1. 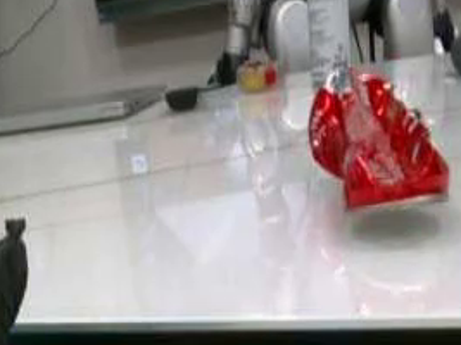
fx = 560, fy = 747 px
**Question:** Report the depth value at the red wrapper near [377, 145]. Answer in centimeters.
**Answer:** 29.3 centimeters.

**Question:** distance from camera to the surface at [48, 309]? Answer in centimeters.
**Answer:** 26.6 centimeters.

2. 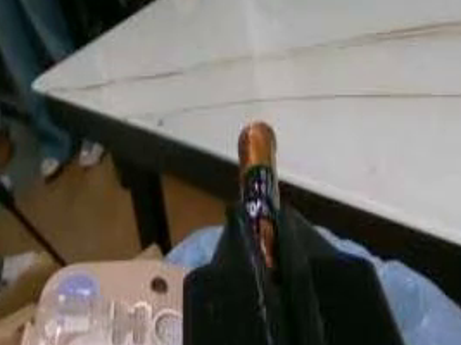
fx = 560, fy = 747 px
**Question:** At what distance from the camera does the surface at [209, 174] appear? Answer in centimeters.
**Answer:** 43.0 centimeters.

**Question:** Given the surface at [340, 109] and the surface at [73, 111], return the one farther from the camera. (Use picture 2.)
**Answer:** The surface at [73, 111].

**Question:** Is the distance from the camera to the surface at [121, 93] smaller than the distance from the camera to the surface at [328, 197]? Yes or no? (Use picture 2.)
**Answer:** No.

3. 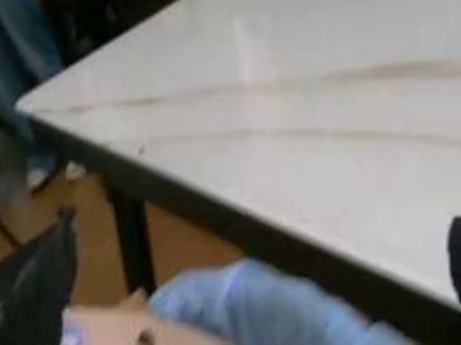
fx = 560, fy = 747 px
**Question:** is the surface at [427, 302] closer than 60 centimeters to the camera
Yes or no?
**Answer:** Yes.

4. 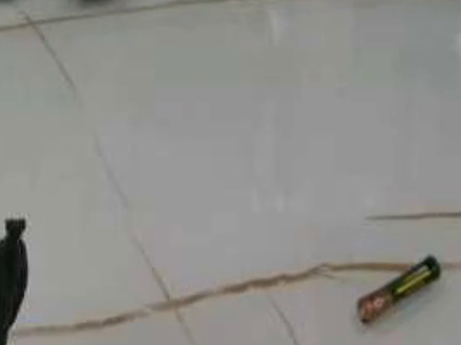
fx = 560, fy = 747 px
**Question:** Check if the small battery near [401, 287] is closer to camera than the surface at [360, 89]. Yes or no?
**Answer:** Yes.

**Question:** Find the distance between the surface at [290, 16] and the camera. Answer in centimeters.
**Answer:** 44.8 centimeters.

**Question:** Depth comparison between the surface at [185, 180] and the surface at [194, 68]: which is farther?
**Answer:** The surface at [194, 68].

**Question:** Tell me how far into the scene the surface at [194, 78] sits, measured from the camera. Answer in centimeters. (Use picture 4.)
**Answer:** 40.3 centimeters.

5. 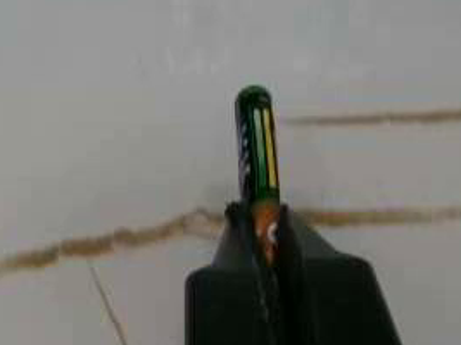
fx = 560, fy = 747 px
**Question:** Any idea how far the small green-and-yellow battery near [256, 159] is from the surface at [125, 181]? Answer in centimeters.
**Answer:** 4.8 centimeters.

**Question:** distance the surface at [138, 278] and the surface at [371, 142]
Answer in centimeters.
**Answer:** 7.8 centimeters.

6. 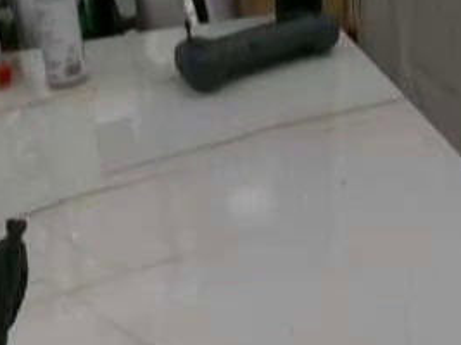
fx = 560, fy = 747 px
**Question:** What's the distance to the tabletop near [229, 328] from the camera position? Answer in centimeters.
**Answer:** 34.3 centimeters.

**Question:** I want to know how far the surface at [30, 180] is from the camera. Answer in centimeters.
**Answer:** 53.1 centimeters.

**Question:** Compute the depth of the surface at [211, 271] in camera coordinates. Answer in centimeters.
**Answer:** 39.0 centimeters.

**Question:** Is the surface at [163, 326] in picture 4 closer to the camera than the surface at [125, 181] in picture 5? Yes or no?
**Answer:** No.

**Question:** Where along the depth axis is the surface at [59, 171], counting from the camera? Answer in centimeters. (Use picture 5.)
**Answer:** 16.8 centimeters.

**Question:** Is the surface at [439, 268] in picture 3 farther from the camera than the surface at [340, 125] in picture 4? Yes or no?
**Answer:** No.

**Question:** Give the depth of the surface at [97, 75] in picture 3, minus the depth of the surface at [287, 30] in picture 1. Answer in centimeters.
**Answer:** -31.6 centimeters.

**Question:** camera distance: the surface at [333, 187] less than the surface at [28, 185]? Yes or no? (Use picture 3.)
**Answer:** Yes.

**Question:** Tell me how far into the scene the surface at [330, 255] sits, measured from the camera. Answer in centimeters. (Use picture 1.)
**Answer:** 27.4 centimeters.

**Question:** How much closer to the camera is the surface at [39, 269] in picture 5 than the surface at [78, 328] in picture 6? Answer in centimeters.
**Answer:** 20.4 centimeters.

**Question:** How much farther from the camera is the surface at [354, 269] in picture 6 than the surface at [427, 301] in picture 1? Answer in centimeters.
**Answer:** 15.8 centimeters.

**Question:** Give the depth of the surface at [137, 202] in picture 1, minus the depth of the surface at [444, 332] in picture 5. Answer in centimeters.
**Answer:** 26.5 centimeters.

